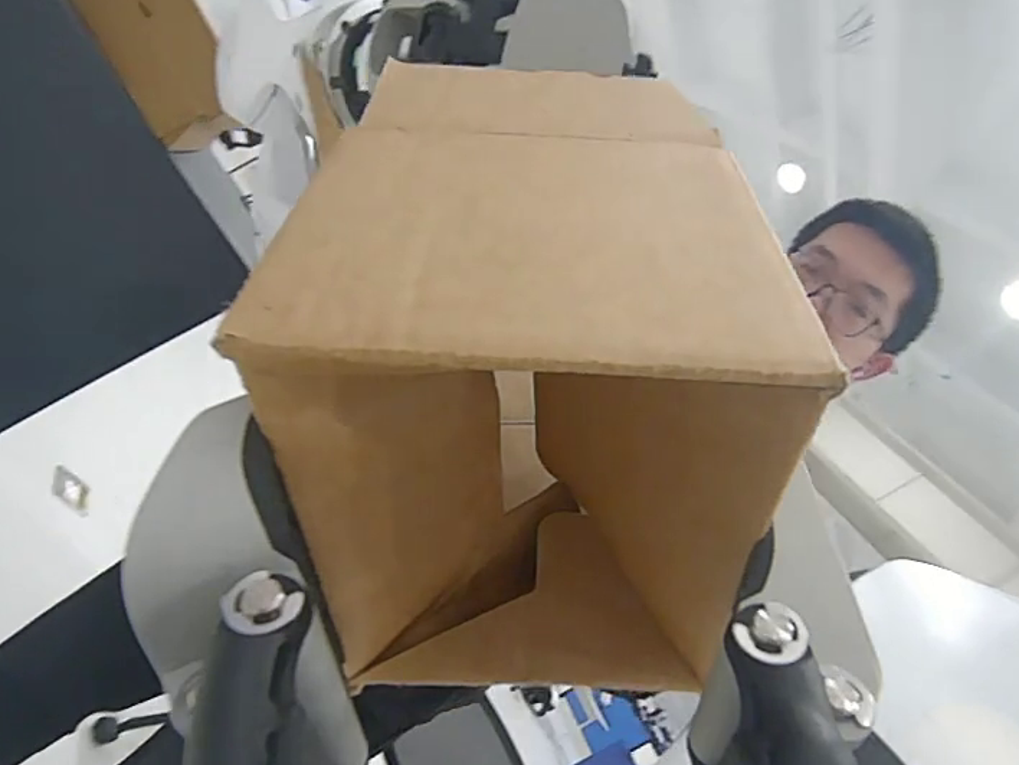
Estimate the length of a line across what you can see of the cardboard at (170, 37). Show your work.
Actual size ≈ 12.8 cm
Endpoints: (118, 71), (205, 16)
Size in pixels = √((205 - 118)² + (71 - 16)²) = 103 px
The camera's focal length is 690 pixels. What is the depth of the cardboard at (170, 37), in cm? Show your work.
Distance = focal length × actual size / size in pixels = 690 × 12.8 / 103 = 85.7 cm
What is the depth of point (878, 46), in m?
3.651
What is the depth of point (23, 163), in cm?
81.2
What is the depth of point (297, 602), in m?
0.082
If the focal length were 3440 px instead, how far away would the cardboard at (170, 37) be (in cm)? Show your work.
Distance = focal length × actual size / size in pixels = 3440 × 12.8 / 103 = 427.5 cm
